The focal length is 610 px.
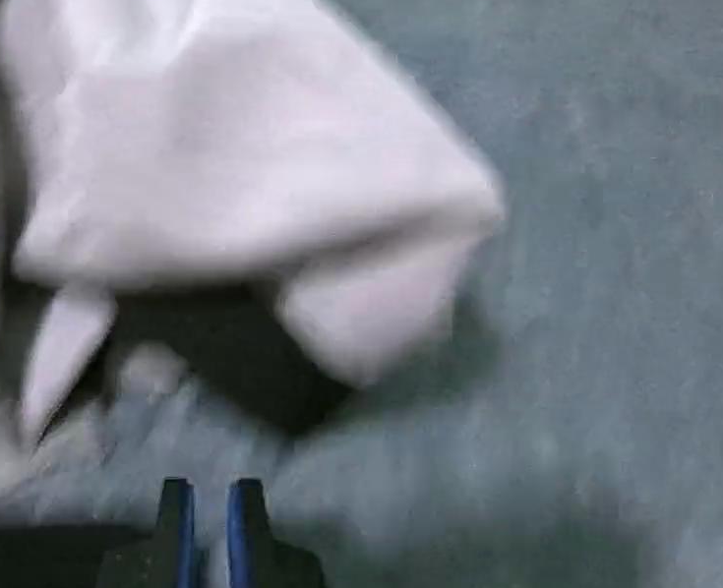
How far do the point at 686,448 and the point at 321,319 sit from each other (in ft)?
0.425

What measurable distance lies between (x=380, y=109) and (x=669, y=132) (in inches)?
8.70

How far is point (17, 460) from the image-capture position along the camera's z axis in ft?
0.503

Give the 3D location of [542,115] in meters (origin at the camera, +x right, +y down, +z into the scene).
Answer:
(0.088, -0.082, 0.265)

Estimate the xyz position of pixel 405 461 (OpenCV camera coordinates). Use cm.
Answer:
(1.3, 4.6, 16.3)

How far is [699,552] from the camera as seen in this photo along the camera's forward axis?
0.144 meters

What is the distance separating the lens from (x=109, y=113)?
10.5cm

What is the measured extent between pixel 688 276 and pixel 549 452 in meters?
0.097

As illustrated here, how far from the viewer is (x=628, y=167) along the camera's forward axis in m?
0.243

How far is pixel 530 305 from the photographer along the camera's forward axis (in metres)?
0.198

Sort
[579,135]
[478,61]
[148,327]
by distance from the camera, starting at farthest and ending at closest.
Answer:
[478,61] > [579,135] > [148,327]

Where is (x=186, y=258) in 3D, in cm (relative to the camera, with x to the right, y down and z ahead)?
(-3.2, -0.7, 10.9)

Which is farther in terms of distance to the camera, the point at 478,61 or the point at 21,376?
the point at 478,61

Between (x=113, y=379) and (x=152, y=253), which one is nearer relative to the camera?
(x=152, y=253)

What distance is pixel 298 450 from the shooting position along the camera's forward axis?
16.4 centimetres

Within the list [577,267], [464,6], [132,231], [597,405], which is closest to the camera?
[132,231]

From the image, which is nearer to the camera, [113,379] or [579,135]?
[113,379]

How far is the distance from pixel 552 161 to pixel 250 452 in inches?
6.76

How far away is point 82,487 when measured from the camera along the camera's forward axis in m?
0.154

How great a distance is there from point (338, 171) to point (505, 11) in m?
0.292

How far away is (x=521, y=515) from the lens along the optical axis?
6.06 inches

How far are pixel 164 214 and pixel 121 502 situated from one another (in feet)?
0.300

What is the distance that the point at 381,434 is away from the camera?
16.8cm
